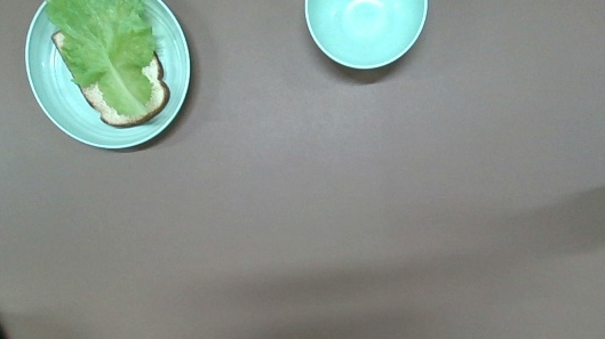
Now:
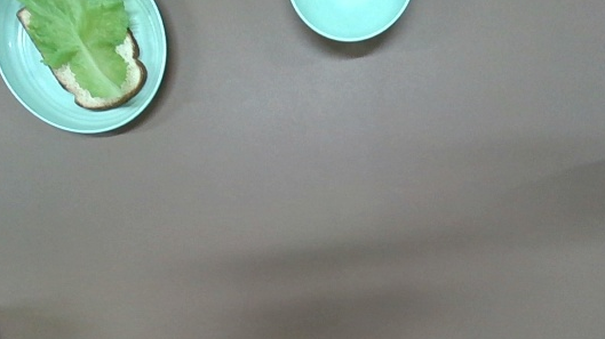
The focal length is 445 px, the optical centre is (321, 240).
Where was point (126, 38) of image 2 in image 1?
[152, 60]
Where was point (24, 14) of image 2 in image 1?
[58, 37]
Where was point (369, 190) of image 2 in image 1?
[378, 209]
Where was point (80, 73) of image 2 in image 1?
[108, 92]
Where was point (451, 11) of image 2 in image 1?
[458, 43]
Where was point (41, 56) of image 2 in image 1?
[72, 75]
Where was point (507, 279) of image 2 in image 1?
[510, 298]
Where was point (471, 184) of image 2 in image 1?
[476, 205]
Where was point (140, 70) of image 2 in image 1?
[163, 90]
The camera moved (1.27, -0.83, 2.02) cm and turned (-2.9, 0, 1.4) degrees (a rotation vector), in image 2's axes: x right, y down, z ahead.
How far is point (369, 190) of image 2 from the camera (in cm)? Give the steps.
In image 1: (378, 209)
Lens distortion: small
Without the rotation = (378, 209) rotated by (2.9, 0, -1.4) degrees = (377, 185)
Shift in x = 377 - 369 = 8 px, too small to triangulate
Depth by eye ≈ 54.7 cm
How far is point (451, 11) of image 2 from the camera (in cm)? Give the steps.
In image 1: (458, 43)
Lens distortion: small
Without the rotation = (458, 43) rotated by (2.9, 0, -1.4) degrees = (456, 12)
Shift in x = 456 - 451 = 5 px, too small to triangulate
Depth by eye ≈ 50.2 cm
